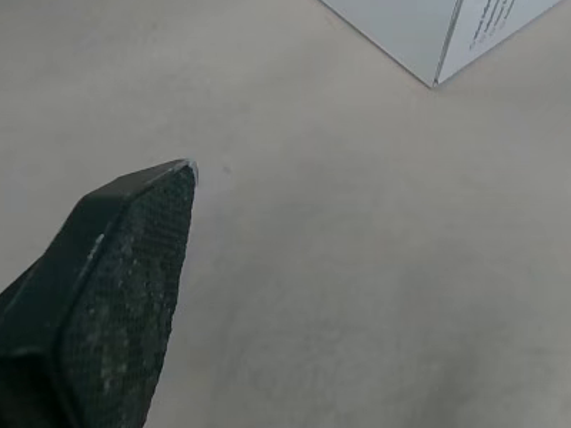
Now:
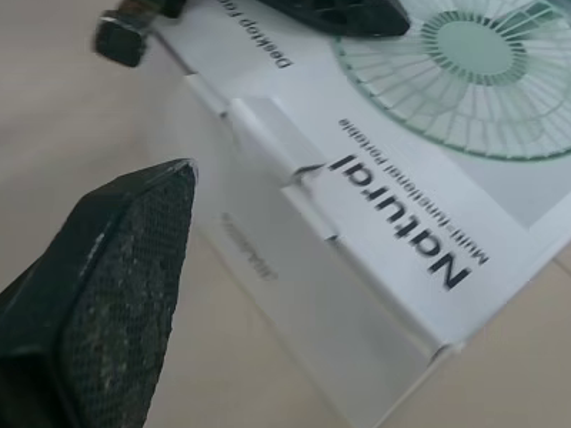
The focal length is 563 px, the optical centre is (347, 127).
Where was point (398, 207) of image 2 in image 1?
out of view
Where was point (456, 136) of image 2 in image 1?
out of view
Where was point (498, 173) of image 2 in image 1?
out of view
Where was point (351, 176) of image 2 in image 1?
out of view
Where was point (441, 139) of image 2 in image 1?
out of view
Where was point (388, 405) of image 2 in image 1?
[454, 10]
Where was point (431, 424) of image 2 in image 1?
[491, 76]
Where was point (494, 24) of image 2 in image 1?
out of view
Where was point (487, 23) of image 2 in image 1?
out of view
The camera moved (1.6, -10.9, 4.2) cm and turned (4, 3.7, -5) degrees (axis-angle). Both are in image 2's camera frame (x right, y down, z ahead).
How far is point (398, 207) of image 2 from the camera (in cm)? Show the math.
Same point in image 1: out of view, so can't triangulate
Estimated depth ≈ 16.1 cm
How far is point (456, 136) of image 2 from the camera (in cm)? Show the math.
Same point in image 1: out of view, so can't triangulate
Estimated depth ≈ 18.5 cm
